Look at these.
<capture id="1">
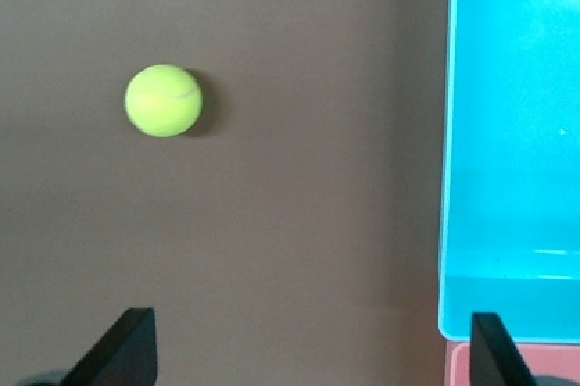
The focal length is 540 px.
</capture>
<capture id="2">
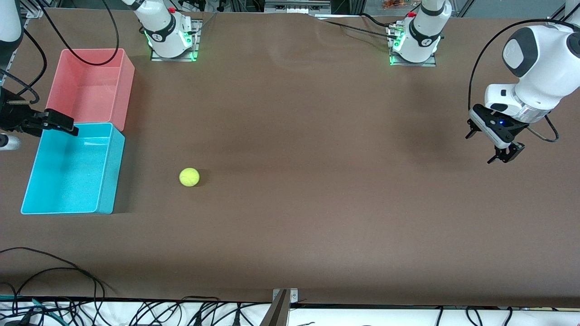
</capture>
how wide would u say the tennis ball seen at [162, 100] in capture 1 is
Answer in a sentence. The breadth of the tennis ball seen at [162, 100] in capture 1 is about 7 cm.
